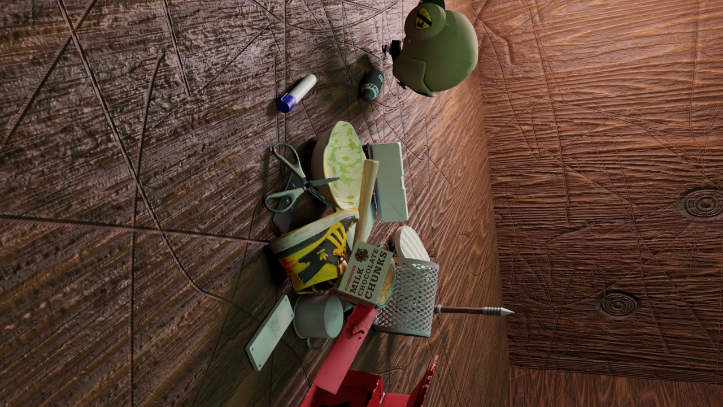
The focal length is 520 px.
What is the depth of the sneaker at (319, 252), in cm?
96.4
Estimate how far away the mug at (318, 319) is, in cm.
98.8
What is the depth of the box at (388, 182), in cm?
130.2
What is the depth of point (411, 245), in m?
1.519
